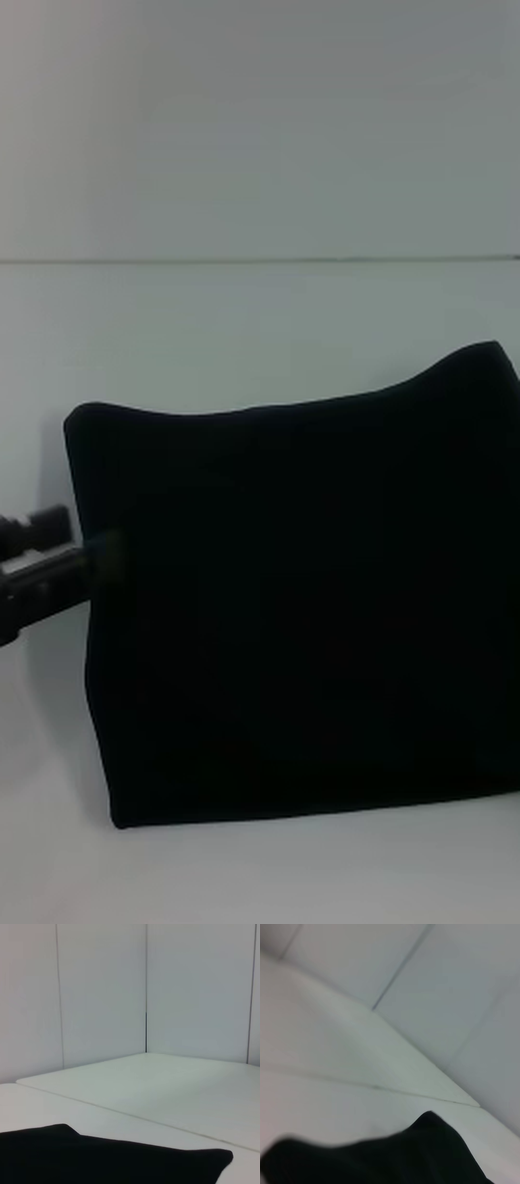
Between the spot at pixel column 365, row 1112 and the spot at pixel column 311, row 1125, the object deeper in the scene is the spot at pixel column 365, row 1112.
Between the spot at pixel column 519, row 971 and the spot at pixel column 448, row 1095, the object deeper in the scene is the spot at pixel column 519, row 971.
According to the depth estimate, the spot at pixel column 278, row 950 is 91.6 cm from the camera.
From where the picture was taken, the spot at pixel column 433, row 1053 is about 103.3 cm away.
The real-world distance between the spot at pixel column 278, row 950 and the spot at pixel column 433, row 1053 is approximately 53.6 cm.
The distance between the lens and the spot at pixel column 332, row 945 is 98.5 cm.
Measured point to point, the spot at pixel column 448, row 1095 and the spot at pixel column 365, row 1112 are 38.2 cm apart.
